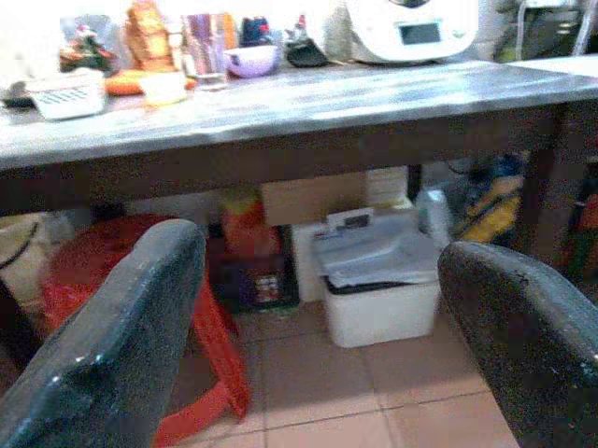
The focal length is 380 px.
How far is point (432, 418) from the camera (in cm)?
87.2
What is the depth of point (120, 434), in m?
0.061
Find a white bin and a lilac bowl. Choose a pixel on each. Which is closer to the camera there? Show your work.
White bin: at (370, 317), depth ≈ 100.8 cm
Lilac bowl: at (249, 61), depth ≈ 88.7 cm
Comparison: 88.7 < 100.8
Closer: lilac bowl
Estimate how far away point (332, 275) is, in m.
0.938
